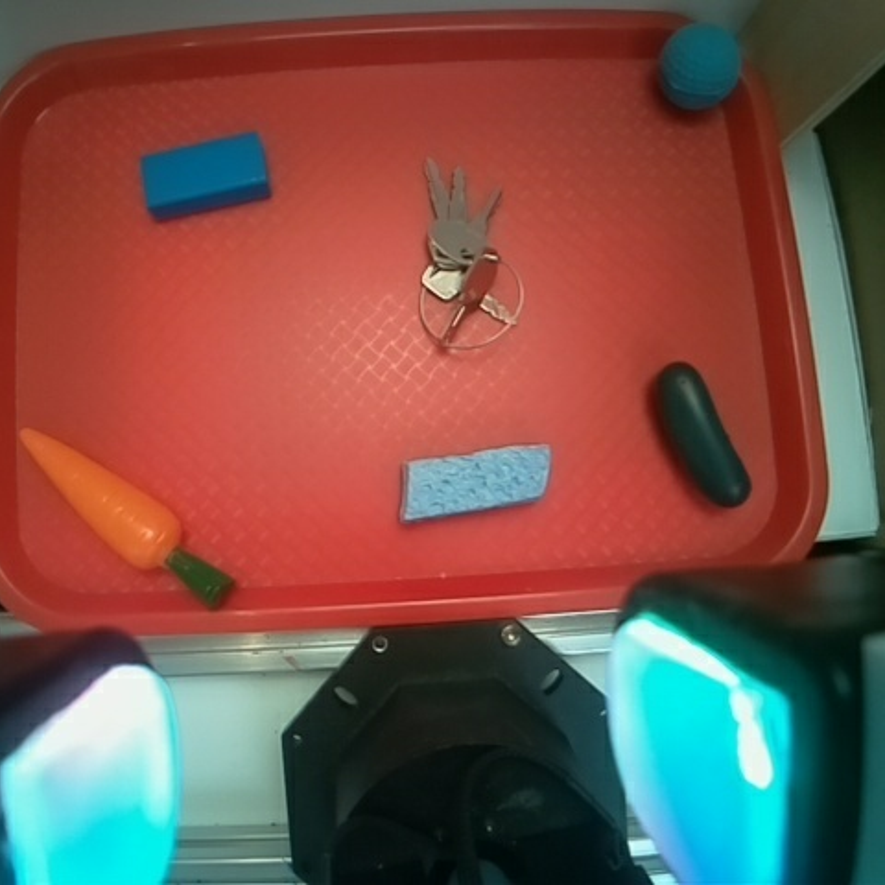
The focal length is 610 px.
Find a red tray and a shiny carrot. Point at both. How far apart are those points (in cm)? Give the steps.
Red tray: at (375, 598), depth ≈ 28.0 cm
Shiny carrot: at (106, 500), depth ≈ 26.8 cm
Offset across the image ≈ 12.8 cm
Depth offset = 28.0 - 26.8 = 1.2 cm
Straight-line distance = sqrt(offset across the image^2 + depth offset^2) = sqrt(12.8^2 + 1.2^2) = 12.9 cm
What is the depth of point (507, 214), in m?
0.306
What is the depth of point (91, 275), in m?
0.299
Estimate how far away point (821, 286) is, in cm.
31.1
